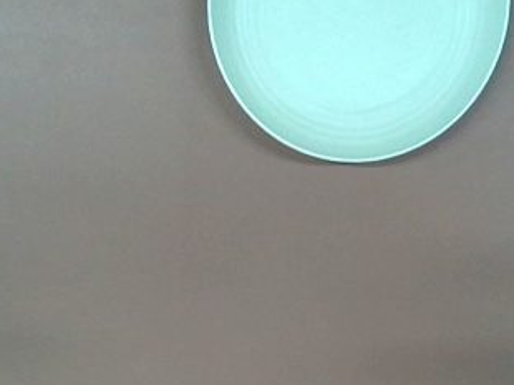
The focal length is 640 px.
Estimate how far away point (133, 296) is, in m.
0.565
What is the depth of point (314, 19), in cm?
49.8
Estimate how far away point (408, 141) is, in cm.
50.8
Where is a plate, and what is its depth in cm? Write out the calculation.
Position in the image: (360, 0)
Endpoints: (209, 25), (506, 25)
Span in pixels = 506 − 209 = 297 px
Physical span ≈ 22.5 cm
Depth = focal length × physical span ÷ span in pixels = 640 × 22.5 ÷ 297 = 48.5 cm
